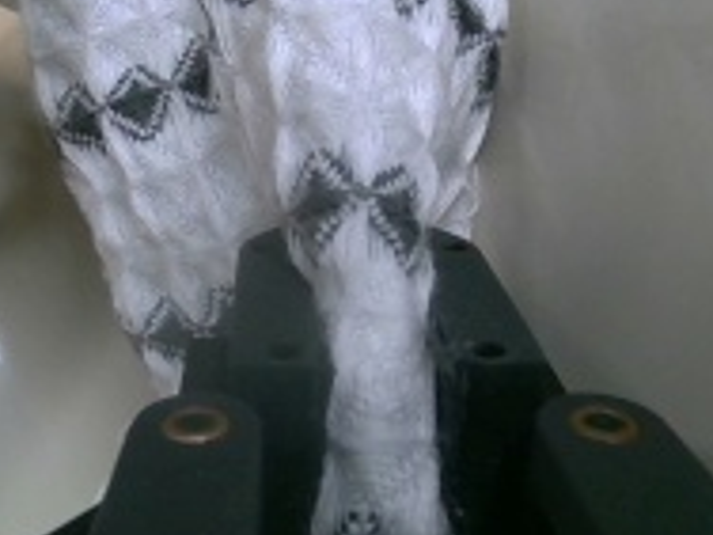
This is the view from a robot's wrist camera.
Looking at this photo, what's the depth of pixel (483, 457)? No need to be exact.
Estimated at 8 cm.
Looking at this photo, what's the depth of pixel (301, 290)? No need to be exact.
Estimated at 9 cm.
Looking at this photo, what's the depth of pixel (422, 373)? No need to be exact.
Estimated at 9 cm.
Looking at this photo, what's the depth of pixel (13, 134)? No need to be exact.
Estimated at 18 cm.
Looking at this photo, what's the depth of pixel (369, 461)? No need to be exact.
Estimated at 8 cm.
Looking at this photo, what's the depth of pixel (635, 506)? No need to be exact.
Estimated at 6 cm.
